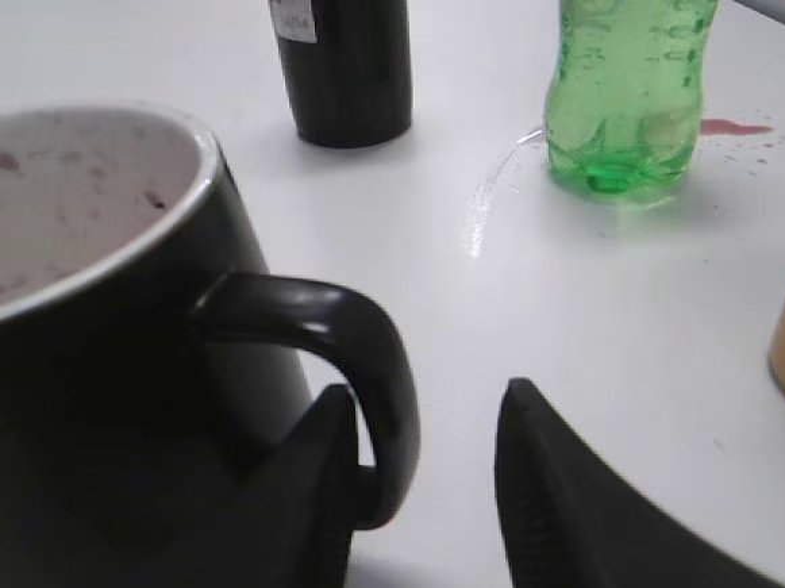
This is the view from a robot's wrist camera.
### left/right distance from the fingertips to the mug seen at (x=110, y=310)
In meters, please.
left: 0.044 meters

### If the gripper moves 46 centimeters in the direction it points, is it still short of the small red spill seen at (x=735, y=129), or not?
no

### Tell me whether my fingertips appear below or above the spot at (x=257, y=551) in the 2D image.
above

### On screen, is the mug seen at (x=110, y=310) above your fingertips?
yes

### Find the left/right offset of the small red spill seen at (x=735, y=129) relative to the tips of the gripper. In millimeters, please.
right: 137 millimeters

